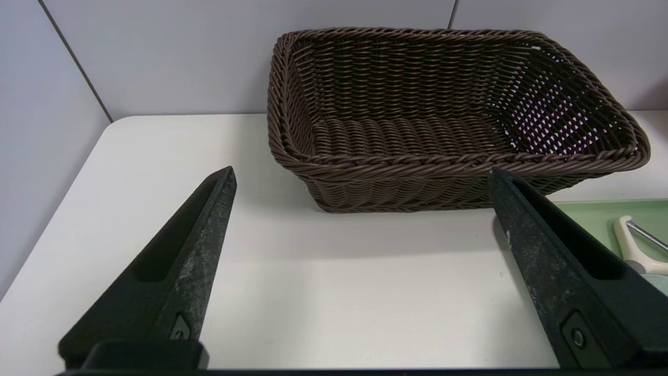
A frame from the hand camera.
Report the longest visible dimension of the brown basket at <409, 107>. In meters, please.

0.293 m

